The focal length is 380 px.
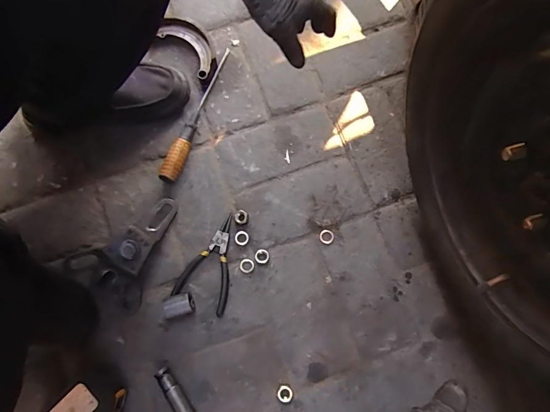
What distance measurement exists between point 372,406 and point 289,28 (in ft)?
1.65

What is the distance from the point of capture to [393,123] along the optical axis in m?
0.63

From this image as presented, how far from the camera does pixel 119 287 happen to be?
0.55 m

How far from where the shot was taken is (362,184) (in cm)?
60.1

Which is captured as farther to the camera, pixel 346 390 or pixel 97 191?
pixel 97 191

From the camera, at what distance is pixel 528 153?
0.36m

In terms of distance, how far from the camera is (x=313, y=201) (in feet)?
1.92

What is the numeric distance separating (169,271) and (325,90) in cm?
38.4

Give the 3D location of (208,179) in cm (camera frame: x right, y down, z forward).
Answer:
(-10.5, -4.1, 60.3)

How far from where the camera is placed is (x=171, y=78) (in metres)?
0.60

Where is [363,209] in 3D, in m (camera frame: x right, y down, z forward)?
(0.136, 0.005, 0.589)

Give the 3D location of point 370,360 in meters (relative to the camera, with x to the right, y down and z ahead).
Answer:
(0.134, 0.218, 0.539)

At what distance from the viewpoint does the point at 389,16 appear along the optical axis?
0.67 meters

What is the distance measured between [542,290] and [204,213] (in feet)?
1.43

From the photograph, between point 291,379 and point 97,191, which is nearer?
point 291,379

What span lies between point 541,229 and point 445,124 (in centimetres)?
14.8

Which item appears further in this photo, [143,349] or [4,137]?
[4,137]

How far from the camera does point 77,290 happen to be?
1.793 ft

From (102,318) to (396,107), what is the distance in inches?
22.14

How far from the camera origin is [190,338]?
54.7 cm
